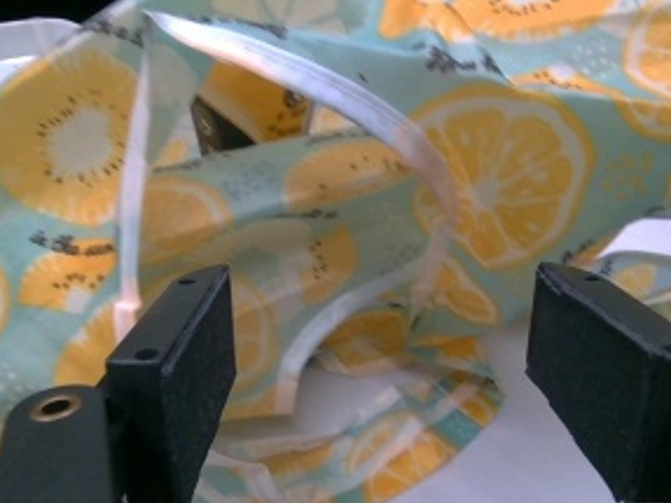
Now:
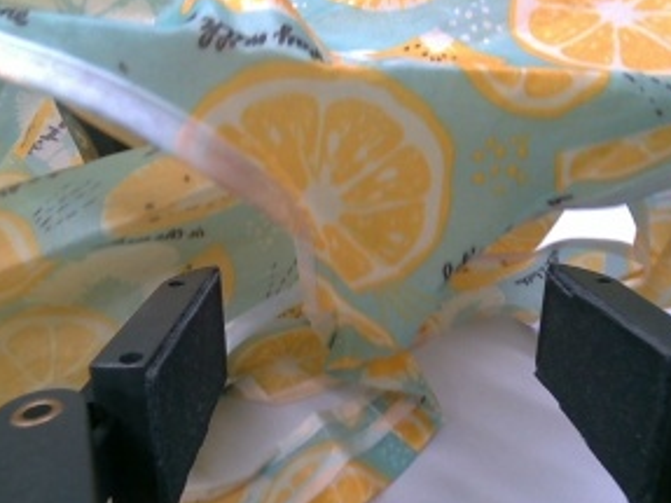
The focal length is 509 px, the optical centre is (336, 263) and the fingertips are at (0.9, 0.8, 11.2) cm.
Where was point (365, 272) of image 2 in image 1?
[499, 254]
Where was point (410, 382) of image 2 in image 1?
[478, 364]
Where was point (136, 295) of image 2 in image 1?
[273, 265]
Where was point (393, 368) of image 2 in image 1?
[465, 351]
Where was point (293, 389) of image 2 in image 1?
[369, 365]
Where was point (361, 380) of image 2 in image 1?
[436, 359]
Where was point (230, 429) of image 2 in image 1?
[316, 395]
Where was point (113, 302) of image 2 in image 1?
[254, 269]
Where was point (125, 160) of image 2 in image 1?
[290, 147]
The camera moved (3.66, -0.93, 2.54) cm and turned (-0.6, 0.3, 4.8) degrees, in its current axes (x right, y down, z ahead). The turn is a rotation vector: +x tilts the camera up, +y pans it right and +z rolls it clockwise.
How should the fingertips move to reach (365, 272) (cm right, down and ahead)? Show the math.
In image 1: (499, 254)
Lens distortion: small
Corrected for the turn = (499, 254) rotated by (0.6, -0.3, -4.8) degrees = (495, 235)
Shift in x = 495 − 365 = 130 px
Pixels from centre = 495 − 336 = 159 px
Depth = (focal length × move right − pixels from centre × move ahead) ÷ shift = (509 × 3.66 − 159 × 2.54) ÷ 130 = (1862.94 − 403.86) ÷ 130 = 1459.08 ÷ 130 = 11.2 cm
Right of the camera = (x − centre x) × depth ÷ focal length = (365 − 336) × 11.2 ÷ 509 = 0.6 cm
Down from the camera = (y − centre y) × depth ÷ focal length = (272 − 263) × 11.2 ÷ 509 = 0.2 cm
Offset = (right, down, depth) − fingertips = (0.6, 0.2, 11.2) − (0.9, 0.8, 11.2) = (-0.3, -0.6, 0.0) cm
Between the fingers? yes
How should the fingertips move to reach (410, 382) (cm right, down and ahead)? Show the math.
In image 1: (478, 364)
Lens distortion: small
Corrected for the turn = (478, 364) rotated by (0.6, -0.3, -4.8) degrees = (483, 346)
Shift in x = 483 − 410 = 73 px
Pixels from centre = 483 − 336 = 147 px
Depth = (focal length × move right − pixels from centre × move ahead) ÷ shift = (509 × 3.66 − 147 × 2.54) ÷ 73 = (1862.94 − 373.38) ÷ 73 = 1489.56 ÷ 73 = 20.4 cm
Right of the camera = (x − centre x) × depth ÷ focal length = (410 − 336) × 20.4 ÷ 509 = 3.0 cm
Down from the camera = (y − centre y) × depth ÷ focal length = (382 − 263) × 20.4 ÷ 509 = 4.8 cm
Offset = (right, down, depth) − fingertips = (3.0, 4.8, 20.4) − (0.9, 0.8, 11.2) = (2.1, 4.0, 9.2) cm
Between the fingers? no
